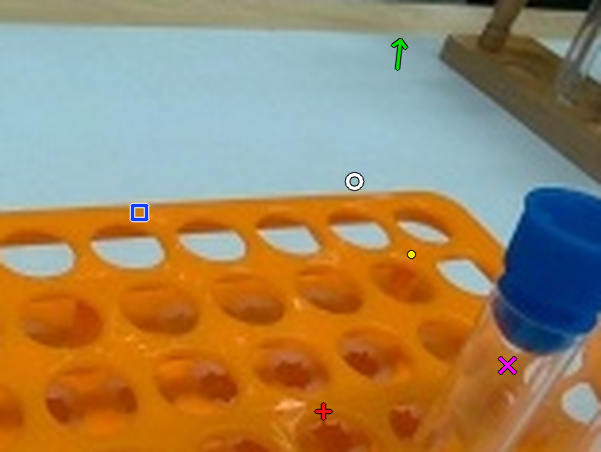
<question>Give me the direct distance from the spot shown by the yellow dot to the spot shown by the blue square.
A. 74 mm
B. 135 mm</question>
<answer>A</answer>
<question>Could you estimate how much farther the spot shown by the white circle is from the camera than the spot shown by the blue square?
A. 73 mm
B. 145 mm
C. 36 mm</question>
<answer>B</answer>
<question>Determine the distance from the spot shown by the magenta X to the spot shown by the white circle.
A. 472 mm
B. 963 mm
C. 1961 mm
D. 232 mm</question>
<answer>D</answer>
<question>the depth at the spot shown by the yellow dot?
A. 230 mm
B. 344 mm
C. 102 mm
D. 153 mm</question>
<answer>A</answer>
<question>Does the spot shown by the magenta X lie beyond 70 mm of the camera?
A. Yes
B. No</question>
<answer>A</answer>
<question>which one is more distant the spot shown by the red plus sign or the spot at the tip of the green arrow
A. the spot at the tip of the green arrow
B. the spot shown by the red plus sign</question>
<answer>A</answer>
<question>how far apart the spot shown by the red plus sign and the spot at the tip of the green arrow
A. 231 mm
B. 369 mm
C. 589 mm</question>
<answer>B</answer>
